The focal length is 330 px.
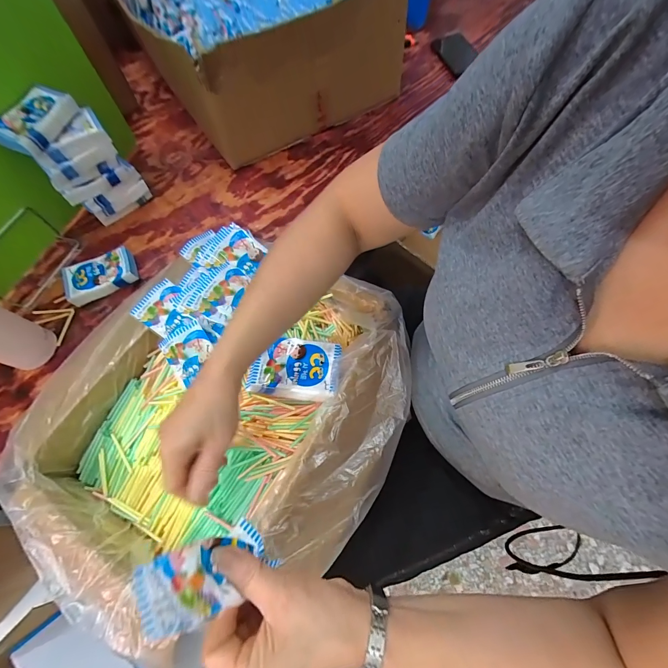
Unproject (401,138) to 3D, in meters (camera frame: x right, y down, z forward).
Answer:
(0.054, -0.157, 0.261)

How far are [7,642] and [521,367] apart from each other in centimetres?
82.0

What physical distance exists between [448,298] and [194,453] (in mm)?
262

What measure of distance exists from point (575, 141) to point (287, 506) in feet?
1.214

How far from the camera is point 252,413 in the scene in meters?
0.407

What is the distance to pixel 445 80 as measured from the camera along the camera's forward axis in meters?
0.777

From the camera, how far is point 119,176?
585mm

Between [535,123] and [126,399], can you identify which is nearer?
[535,123]

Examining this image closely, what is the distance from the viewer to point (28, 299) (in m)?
0.560

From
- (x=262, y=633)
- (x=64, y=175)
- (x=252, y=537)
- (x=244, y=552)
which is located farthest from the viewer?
(x=64, y=175)

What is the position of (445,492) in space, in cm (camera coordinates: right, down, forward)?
(16.3, 23.2, 47.6)

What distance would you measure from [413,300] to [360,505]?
36.6cm

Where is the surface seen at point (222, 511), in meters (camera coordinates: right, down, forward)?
(-0.131, 0.209, 0.383)

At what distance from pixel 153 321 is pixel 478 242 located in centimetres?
40.5

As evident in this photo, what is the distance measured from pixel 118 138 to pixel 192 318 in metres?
0.670

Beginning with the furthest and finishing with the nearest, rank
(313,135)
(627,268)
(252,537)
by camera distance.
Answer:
(313,135) → (252,537) → (627,268)

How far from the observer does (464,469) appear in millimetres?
407

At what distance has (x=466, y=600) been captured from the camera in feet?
0.849

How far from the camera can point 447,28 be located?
883 millimetres

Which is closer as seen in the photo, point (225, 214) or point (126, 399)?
point (126, 399)

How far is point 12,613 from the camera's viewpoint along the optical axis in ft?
2.215

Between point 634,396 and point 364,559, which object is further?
point 364,559

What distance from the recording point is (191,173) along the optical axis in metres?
0.699
